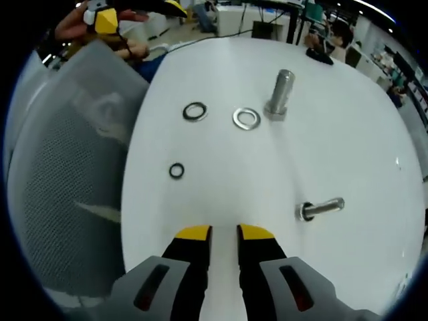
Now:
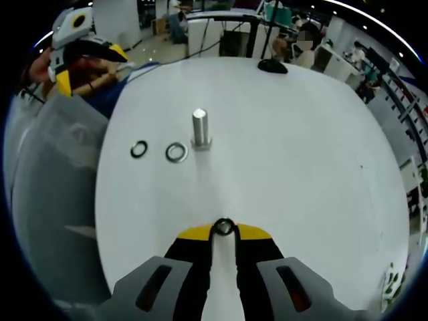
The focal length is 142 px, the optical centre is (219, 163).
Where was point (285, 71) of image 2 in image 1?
[331, 63]
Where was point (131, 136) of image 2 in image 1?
[181, 98]
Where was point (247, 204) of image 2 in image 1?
[324, 184]
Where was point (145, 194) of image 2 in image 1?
[203, 164]
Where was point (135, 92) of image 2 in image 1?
[180, 60]
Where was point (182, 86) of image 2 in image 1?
[236, 58]
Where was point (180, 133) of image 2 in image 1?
[246, 99]
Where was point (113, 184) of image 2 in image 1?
[154, 150]
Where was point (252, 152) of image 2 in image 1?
[322, 130]
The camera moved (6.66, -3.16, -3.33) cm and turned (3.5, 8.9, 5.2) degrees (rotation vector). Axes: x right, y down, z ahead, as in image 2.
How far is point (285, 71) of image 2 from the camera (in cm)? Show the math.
In image 1: (331, 63)
Lens distortion: too large to triangulate
Estimated depth ~ 36.5 cm
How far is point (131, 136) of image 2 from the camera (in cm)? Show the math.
In image 1: (181, 98)
Lens distortion: too large to triangulate
Estimated depth ~ 22.6 cm
